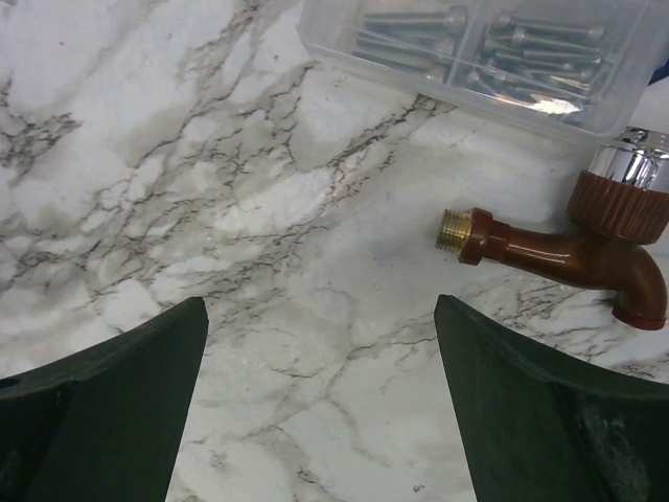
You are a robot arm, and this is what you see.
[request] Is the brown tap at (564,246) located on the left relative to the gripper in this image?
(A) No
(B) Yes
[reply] (A)
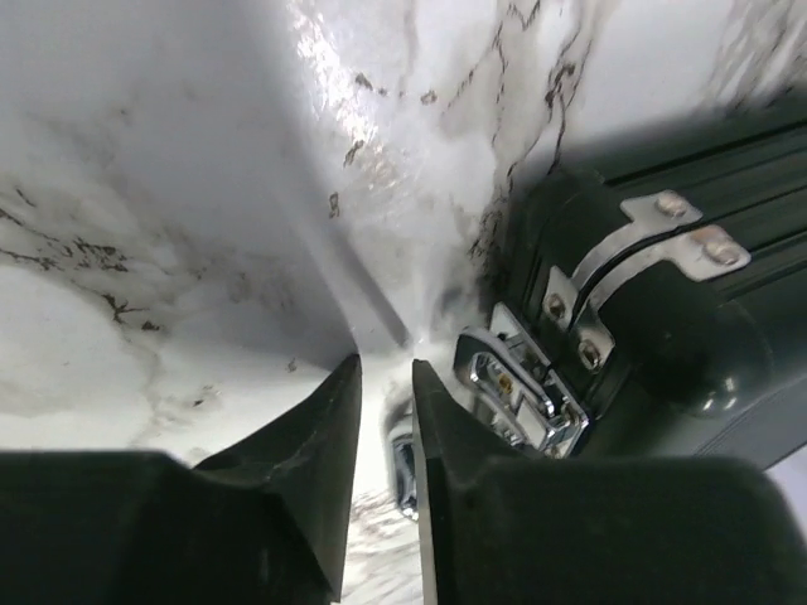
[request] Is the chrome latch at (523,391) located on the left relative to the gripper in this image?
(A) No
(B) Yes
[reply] (A)
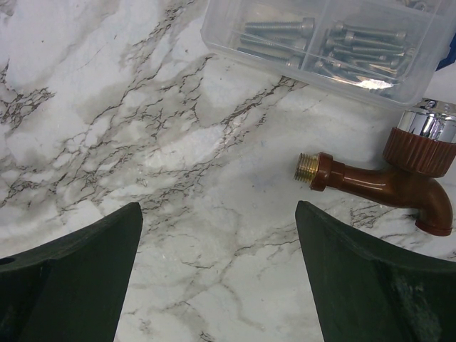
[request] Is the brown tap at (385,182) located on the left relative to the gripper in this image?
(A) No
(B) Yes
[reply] (A)
